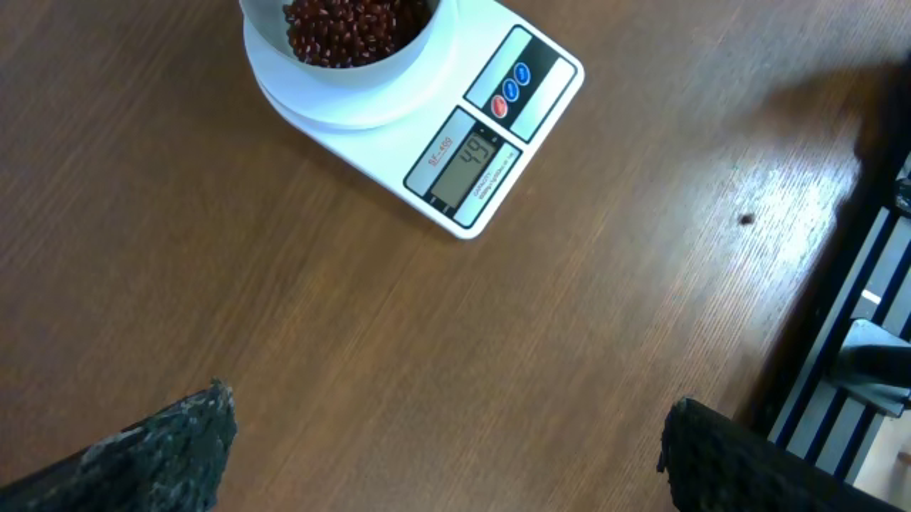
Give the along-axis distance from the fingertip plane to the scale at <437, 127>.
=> 25.0 cm
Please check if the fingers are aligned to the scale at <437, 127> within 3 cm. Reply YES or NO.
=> YES
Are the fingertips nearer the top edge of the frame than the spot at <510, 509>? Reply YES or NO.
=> YES
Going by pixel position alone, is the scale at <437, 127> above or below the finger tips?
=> above
